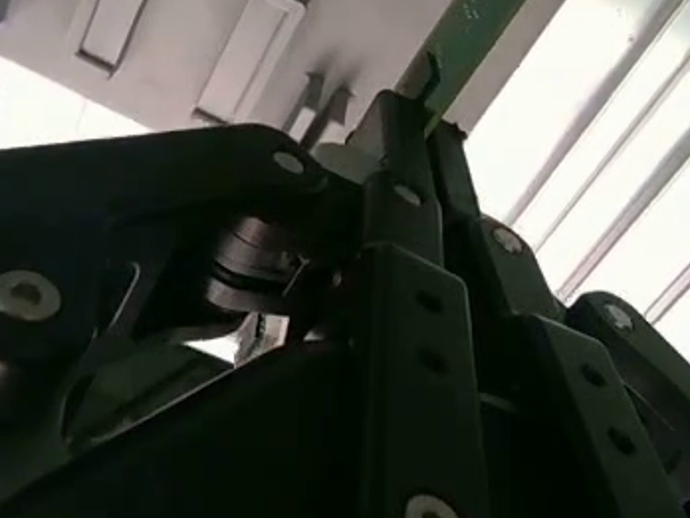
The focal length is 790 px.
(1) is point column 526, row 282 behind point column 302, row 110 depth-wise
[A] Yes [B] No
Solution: [B] No
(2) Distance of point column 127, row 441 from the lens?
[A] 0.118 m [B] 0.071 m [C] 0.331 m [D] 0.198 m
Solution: [B] 0.071 m
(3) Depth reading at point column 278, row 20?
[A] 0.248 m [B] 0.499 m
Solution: [A] 0.248 m
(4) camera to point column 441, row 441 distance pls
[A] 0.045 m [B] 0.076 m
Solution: [B] 0.076 m
